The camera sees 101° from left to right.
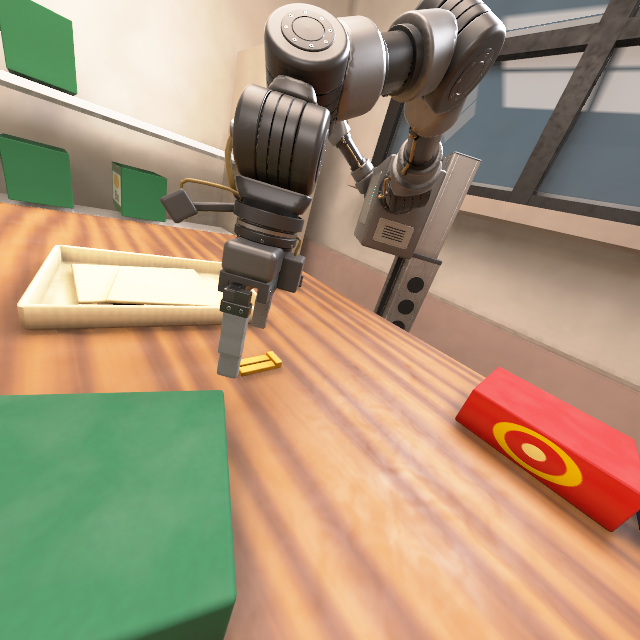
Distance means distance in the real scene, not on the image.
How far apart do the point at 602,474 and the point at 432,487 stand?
0.19 meters

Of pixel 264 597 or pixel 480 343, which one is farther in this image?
pixel 480 343

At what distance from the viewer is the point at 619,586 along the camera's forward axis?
23.9cm

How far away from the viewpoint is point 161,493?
0.515 ft

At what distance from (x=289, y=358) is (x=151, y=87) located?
2.12 metres

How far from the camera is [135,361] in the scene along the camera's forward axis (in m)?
0.32

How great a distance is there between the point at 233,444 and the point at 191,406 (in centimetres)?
6.9

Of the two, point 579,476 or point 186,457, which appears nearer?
point 186,457

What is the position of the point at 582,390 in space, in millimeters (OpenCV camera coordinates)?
(1252, 336, 1261)

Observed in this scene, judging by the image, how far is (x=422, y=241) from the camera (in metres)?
0.93

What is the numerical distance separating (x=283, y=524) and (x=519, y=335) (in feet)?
5.39

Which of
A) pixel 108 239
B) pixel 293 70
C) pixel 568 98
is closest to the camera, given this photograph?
pixel 293 70

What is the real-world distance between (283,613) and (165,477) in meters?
0.11

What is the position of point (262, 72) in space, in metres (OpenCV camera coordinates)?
(-0.343, -1.476, 1.576)

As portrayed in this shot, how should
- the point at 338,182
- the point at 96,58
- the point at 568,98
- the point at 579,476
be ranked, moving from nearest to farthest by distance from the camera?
1. the point at 579,476
2. the point at 568,98
3. the point at 96,58
4. the point at 338,182

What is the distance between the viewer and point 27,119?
4.469 feet

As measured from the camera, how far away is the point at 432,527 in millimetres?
240

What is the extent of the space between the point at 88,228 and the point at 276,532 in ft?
2.92

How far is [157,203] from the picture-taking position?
1.50m

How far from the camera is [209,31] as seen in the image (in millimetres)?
1649

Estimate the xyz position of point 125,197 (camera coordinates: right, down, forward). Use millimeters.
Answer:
(-1028, -647, 1397)

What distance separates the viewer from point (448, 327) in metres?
1.67

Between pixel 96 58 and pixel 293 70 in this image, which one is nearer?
pixel 293 70
